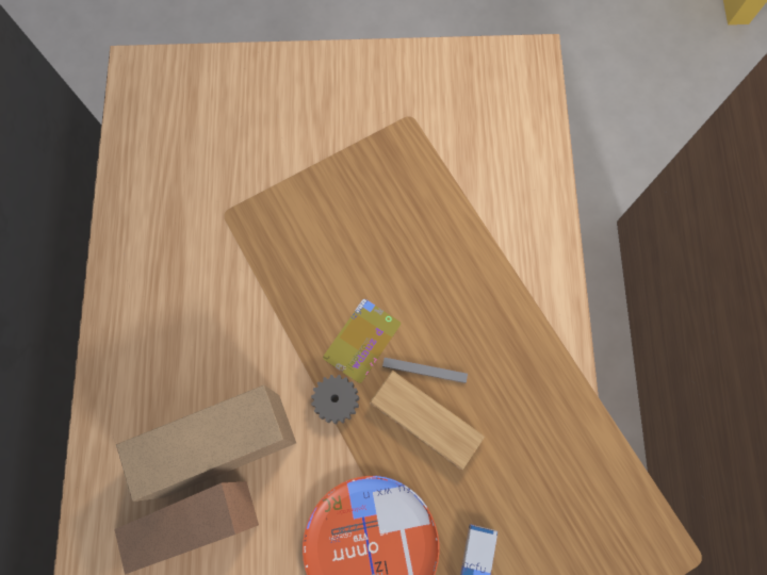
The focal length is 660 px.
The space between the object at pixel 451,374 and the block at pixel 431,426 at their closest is 5 mm.
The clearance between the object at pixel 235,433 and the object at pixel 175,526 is 13 mm.
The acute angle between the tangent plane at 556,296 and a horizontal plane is 0 degrees.
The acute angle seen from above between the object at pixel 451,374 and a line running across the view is 11 degrees.
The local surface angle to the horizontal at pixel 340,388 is 1 degree.
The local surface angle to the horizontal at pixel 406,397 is 0 degrees.
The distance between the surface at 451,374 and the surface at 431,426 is 66 mm.
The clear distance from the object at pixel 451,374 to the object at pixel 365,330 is 6 mm.
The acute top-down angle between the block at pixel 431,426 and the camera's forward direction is 51 degrees.
